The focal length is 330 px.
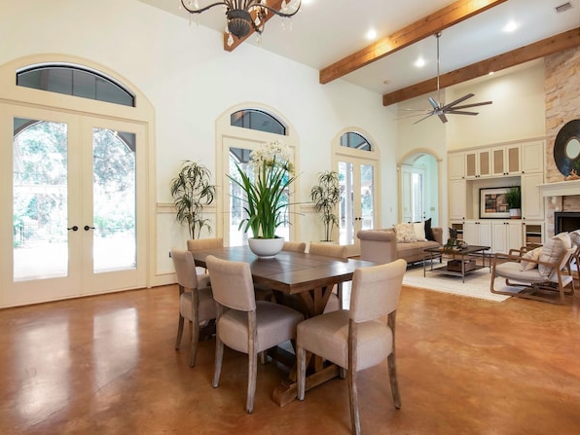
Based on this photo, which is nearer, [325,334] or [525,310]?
[325,334]

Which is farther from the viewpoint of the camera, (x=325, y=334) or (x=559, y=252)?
(x=559, y=252)

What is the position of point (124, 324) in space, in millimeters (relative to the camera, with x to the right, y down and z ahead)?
(-1690, 1090, 3349)

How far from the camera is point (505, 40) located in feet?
19.5

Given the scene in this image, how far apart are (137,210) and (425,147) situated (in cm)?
722

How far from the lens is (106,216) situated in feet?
15.0

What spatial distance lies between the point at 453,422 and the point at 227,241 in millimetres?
4539

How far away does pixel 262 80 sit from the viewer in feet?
20.2

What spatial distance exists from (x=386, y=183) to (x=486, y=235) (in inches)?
105

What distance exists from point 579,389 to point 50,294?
17.5 ft

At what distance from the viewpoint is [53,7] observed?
4126 mm

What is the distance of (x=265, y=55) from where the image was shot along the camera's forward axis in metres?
6.20

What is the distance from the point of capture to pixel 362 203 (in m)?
8.18

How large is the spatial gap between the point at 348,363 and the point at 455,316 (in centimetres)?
233

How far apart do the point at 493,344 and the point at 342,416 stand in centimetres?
174

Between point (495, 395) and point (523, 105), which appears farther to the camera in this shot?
point (523, 105)

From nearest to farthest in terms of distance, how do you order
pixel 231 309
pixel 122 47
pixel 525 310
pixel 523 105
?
pixel 231 309, pixel 525 310, pixel 122 47, pixel 523 105

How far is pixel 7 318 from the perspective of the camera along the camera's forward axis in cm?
356

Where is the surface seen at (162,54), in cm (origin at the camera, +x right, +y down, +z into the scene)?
(-195, -248, 500)

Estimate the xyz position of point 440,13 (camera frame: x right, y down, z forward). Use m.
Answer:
(2.29, -3.11, 4.94)

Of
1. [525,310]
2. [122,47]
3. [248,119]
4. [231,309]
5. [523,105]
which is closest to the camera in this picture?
[231,309]

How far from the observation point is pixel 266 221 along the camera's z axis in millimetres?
2649

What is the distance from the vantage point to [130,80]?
15.5 ft
